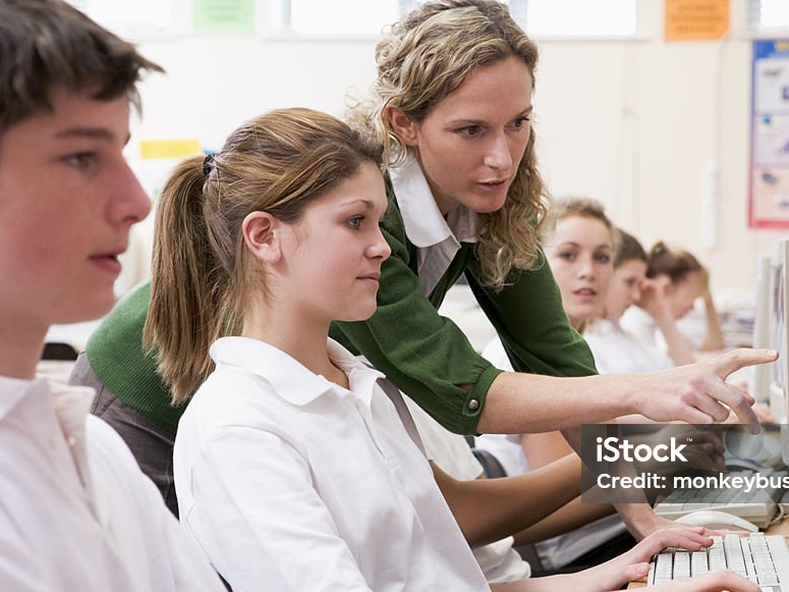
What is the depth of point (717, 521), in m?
1.37
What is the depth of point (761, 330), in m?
2.67
